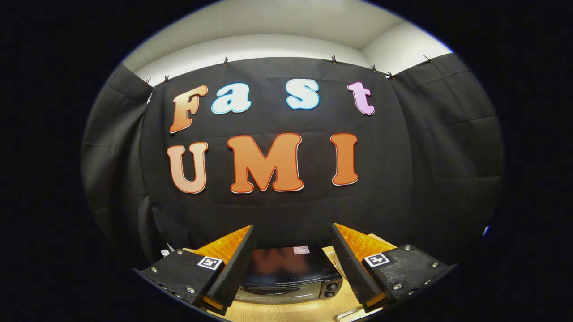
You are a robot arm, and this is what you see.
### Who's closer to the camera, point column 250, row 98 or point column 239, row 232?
point column 239, row 232

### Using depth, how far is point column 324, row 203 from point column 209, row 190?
581 millimeters

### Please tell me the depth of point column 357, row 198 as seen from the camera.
734 millimeters

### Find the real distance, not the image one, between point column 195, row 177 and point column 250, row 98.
567 millimeters

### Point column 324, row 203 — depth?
705 millimeters

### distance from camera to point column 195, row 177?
640 millimeters

